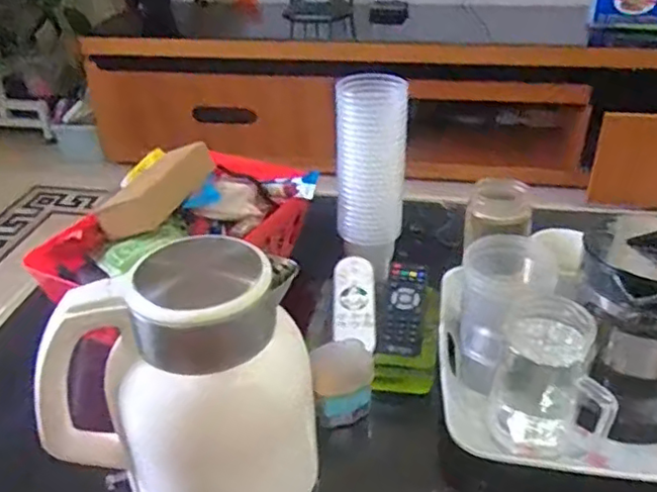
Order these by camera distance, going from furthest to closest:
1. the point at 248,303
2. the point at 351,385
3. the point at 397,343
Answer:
the point at 397,343 > the point at 351,385 > the point at 248,303

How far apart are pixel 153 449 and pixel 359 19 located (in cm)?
168.3

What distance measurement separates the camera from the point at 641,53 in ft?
6.002

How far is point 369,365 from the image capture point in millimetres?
611

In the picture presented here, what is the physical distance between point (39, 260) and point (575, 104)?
147.4 cm

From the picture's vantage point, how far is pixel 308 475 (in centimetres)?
53.3

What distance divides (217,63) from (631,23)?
1.130m

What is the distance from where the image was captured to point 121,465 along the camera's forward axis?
1.733 feet

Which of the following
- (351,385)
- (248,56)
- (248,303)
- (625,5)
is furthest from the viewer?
(248,56)

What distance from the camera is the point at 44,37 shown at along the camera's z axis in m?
2.020

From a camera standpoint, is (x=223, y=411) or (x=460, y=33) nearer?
(x=223, y=411)

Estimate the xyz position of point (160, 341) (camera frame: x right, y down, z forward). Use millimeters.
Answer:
(-124, 71, 468)

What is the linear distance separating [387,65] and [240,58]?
44.9 centimetres

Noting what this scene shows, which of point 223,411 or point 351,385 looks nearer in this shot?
point 223,411

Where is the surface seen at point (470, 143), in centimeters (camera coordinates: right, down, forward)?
(41.7, -30.0, 186.5)

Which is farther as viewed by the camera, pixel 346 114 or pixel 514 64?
pixel 514 64

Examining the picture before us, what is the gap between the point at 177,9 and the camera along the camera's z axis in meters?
2.138

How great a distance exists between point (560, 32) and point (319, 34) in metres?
0.722

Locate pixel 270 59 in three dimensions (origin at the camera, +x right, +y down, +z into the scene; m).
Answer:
(-0.175, -0.562, 1.903)

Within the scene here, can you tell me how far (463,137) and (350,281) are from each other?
4.105 ft

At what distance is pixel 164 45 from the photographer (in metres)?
1.772

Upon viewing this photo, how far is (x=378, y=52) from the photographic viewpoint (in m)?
1.928

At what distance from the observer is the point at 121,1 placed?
209.3 cm
